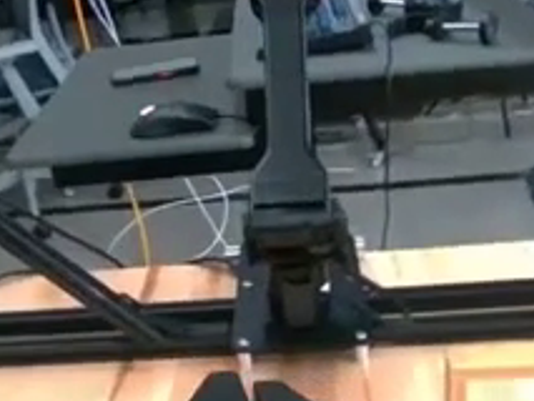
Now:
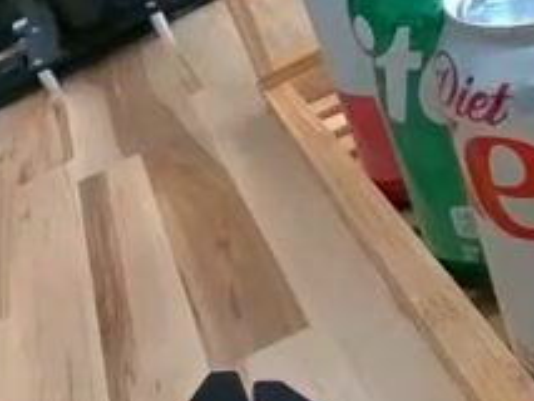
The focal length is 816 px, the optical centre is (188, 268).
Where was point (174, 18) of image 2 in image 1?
[376, 353]
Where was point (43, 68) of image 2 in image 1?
[244, 351]
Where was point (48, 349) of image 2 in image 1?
out of view
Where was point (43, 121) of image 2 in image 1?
out of view
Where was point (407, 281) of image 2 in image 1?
out of view
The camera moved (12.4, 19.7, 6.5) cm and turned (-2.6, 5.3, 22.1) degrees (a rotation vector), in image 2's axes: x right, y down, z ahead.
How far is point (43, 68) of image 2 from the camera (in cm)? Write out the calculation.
In image 1: (244, 351)
Lens distortion: small
With the camera's turn undone = (244, 351) rotated by (2.6, -5.3, -22.1) degrees = (190, 302)
Parallax in y = 302 - 68 = 234 px
Pixels from centre = 302 - 268 = 34 px
Depth = (focal length × move down - pixels from centre × move ahead) / parallax = (816 × 19.7 - 34 × 6.5) / 234 = (16075.2 - 221) / 234 = 15854.2 / 234 = 67.8 cm
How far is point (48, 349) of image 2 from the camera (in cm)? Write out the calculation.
In image 1: out of view, so can't triangulate
Estimated depth ≈ 38.7 cm
